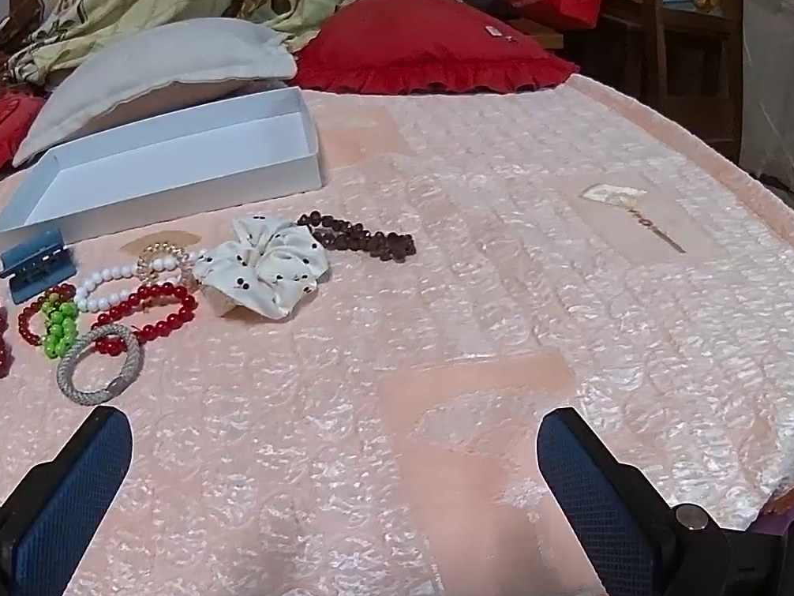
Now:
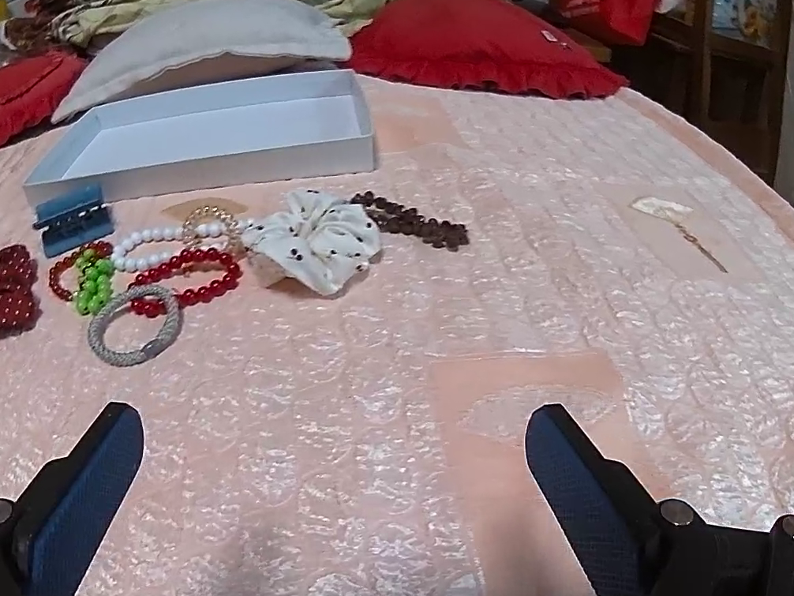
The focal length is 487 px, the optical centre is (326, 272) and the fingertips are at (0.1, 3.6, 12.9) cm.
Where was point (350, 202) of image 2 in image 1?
[296, 224]
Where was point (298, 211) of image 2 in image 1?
[246, 239]
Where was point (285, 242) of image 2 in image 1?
[232, 272]
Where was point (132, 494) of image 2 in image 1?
[108, 524]
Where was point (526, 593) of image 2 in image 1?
[488, 595]
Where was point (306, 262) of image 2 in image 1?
[253, 290]
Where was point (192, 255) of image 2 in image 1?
[148, 291]
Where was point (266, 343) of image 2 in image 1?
[222, 372]
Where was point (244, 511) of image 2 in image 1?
[210, 535]
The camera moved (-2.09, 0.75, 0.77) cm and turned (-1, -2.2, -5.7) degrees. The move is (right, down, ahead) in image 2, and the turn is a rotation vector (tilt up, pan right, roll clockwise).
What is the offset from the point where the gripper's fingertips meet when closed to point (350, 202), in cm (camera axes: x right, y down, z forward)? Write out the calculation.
Same point in image 1: (296, 224)
Lens distortion: small
Without the rotation = (296, 224) rotated by (1, 2.2, 5.7) degrees = (320, 214)
Parallax in x = 320 − 350 = -30 px
Pixels from centre = 320 − 326 = -6 px
Depth = (focal length × move right − pixels from centre × move ahead) / parallax = (487 × (-2.09) − (-6) × 0.77) / (-30) = (-1017.83 − (-4.62)) / (-30) = -1013.21 / (-30) = 33.8 cm
Right of the camera = (x − centre x) × depth / focal length = (350 − 326) × 33.8 / 487 = 1.7 cm
Down from the camera = (y − centre y) × depth / focal length = (202 − 272) × 33.8 / 487 = -4.9 cm
Offset = (right, down, depth) − fingertips = (1.7, -4.9, 33.8) − (0.1, 3.6, 12.9) = (1.6, -8.5, 20.9) cm
Between the fingers? no
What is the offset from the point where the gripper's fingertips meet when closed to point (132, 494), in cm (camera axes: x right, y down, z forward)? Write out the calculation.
Same point in image 1: (108, 524)
Lens distortion: too large to triangulate
Depth ≈ 19.5 cm
Right of the camera ≈ -8.9 cm
Down from the camera ≈ 10.2 cm
Offset = (right, down, depth) − fingertips = (-8.9, 10.2, 19.5) − (0.1, 3.6, 12.9) = (-9.0, 6.6, 6.6) cm
Between the fingers? no
